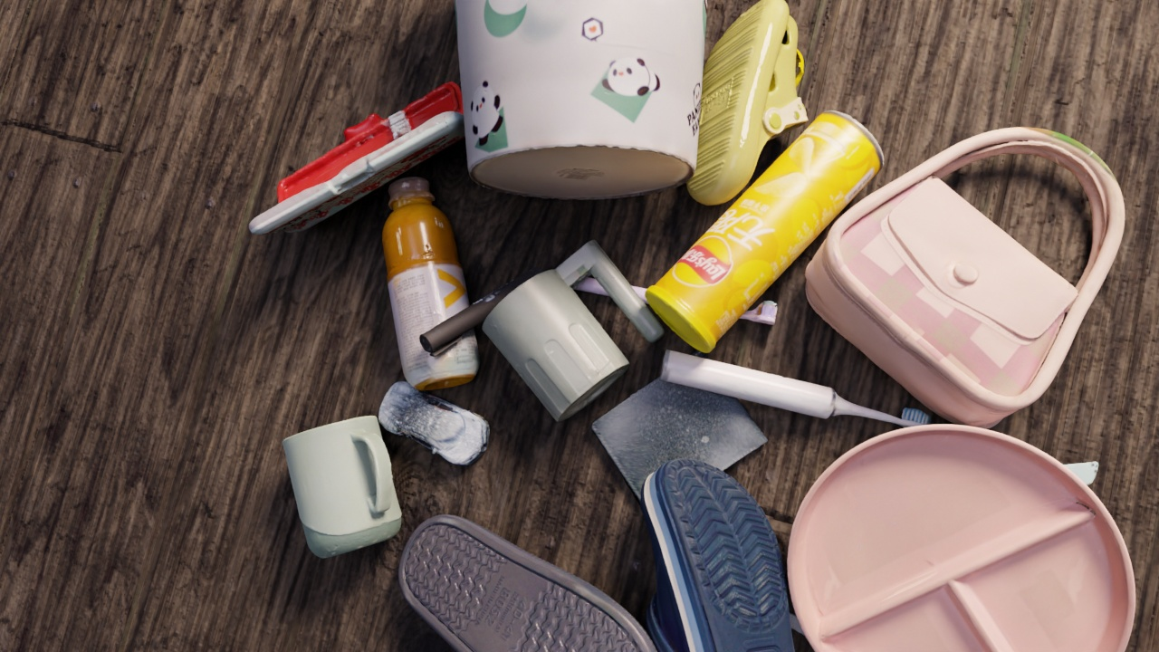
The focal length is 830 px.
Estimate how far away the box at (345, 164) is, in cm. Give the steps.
Opposite edges: (247, 226), (461, 100)
True span ≈ 22.0 cm
Span in pixels = sqrt((461 - 247)^2 + (226 - 100)^2) = 248 px
Depth = focal length * true span / span in pixels = 830 * 22.0 / 248 = 73.6 cm
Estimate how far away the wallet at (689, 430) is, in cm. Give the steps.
Opposite edges: (624, 479), (740, 403)
True span ≈ 11.8 cm
Span in pixels = sqrt((740 - 624)^2 + (479 - 403)^2) = 139 px
Depth = focal length * true span / span in pixels = 830 * 11.8 / 139 = 70.5 cm
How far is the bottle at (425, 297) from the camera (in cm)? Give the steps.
Opposite edges: (407, 177), (445, 388)
True span ≈ 19.1 cm
Span in pixels = sqrt((445 - 407)^2 + (388 - 177)^2) = 214 px
Depth = focal length * true span / span in pixels = 830 * 19.1 / 214 = 74.1 cm
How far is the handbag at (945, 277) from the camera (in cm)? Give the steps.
Opposite edges: (1079, 142), (886, 373)
True span ≈ 23.7 cm
Span in pixels = sqrt((1079 - 886)^2 + (373 - 142)^2) = 301 px
Depth = focal length * true span / span in pixels = 830 * 23.7 / 301 = 65.4 cm
